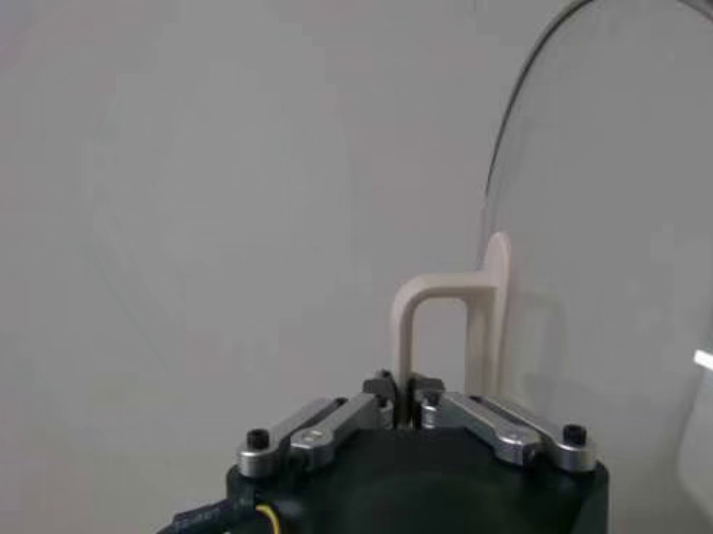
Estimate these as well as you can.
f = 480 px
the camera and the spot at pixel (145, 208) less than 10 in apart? no
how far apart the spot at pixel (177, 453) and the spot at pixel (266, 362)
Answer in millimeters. 181
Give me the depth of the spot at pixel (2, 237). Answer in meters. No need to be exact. 0.57
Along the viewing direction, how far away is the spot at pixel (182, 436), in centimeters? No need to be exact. 60
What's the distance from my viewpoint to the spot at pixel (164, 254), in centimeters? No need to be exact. 55
